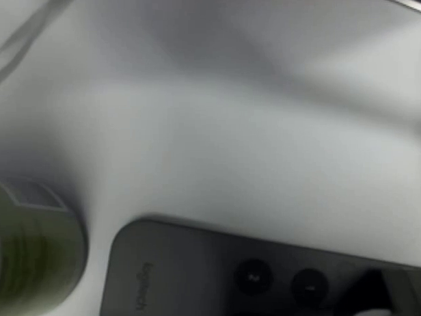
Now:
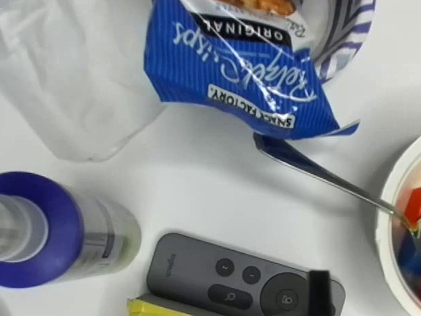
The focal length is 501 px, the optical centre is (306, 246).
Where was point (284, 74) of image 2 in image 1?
out of view
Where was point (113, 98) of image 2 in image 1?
out of view
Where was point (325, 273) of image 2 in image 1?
moved
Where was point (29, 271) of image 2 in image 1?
out of view
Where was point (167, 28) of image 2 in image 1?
out of view
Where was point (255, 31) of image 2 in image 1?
out of view
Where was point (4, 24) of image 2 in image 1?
out of view
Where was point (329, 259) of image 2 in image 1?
out of view
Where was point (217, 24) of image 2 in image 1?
out of view
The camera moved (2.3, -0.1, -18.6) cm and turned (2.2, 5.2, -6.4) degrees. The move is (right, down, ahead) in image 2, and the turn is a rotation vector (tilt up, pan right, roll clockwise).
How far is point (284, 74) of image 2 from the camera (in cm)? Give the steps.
In image 1: out of view, so can't triangulate
Estimated depth ≈ 29.2 cm
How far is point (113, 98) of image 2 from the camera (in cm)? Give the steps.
In image 1: out of view, so can't triangulate
Estimated depth ≈ 33.7 cm
